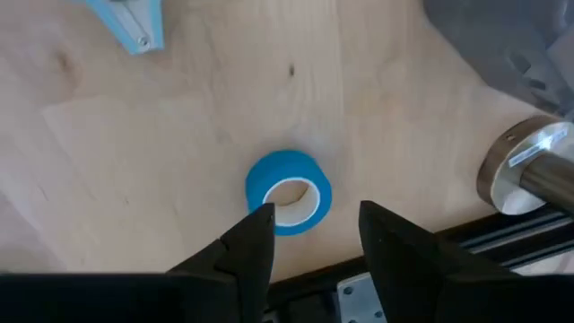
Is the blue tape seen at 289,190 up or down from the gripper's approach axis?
For pointing at the blue tape seen at 289,190, the required vertical shift in the gripper's own frame is down.
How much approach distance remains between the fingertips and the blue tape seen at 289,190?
Still 0.11 m.
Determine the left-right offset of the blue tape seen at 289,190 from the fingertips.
0.01 m to the left to line up with the blue tape seen at 289,190.
